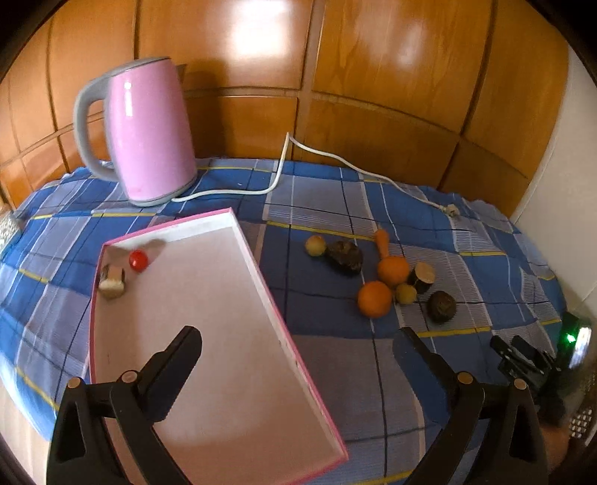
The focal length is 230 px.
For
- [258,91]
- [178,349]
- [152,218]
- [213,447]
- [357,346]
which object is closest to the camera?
[178,349]

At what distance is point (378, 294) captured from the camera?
0.722 ft

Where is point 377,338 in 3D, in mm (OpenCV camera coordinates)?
(85, 82, 220)

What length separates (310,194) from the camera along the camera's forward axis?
0.38m

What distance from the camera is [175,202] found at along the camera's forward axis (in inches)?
12.81

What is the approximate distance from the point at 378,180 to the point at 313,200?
0.527 ft

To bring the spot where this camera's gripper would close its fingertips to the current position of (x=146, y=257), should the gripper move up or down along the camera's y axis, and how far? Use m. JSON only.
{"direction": "up", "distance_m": 0.037}

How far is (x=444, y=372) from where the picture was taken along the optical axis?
6.4 cm

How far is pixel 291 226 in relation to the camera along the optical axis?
315 mm

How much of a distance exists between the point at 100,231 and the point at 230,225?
0.764 ft

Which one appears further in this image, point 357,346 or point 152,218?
point 152,218

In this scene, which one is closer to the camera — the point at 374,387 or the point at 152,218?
the point at 374,387

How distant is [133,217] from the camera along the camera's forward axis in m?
0.29

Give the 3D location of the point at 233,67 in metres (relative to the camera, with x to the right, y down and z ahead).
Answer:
(-0.120, -0.369, 0.312)

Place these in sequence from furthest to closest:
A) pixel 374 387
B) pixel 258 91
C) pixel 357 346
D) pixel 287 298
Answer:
pixel 258 91, pixel 287 298, pixel 357 346, pixel 374 387

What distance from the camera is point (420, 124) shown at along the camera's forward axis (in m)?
0.38

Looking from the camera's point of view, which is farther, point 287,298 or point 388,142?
point 388,142

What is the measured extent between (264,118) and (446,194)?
1.577 ft

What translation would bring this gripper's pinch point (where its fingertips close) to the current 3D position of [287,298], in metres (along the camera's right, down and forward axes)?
(-0.009, 0.005, 0.107)

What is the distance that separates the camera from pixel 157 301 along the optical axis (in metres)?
0.21

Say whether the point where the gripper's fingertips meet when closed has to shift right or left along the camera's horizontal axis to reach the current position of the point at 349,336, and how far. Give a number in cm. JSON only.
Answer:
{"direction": "right", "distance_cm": 5.4}

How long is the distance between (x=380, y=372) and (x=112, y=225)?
0.42m

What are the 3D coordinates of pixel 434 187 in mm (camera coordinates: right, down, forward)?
(359, -188, 497)

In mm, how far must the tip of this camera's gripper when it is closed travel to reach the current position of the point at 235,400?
99

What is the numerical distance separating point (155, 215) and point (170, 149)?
0.10 meters

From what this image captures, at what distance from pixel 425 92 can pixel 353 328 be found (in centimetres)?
47.9

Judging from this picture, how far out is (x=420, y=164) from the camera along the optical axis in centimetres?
45.3
